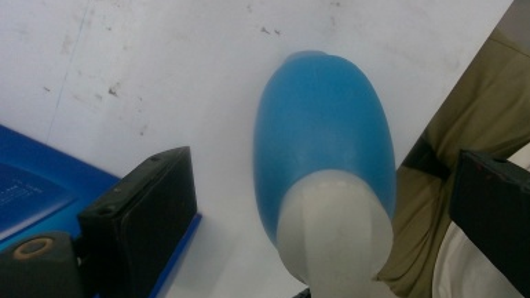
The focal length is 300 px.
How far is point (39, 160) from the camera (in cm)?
25.6
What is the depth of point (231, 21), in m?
0.245
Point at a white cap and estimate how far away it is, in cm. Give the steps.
Pixel: (336, 244)
Endpoints: (280, 255), (392, 232)
Size in the image = √((392 - 280)² + (255 - 232)²) = 114 px
Physical size ≈ 3.1 cm
Distance from the camera = focal length · physical size / size in the image = 300 · 3.1 / 114 = 8.2 cm
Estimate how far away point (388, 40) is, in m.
0.248
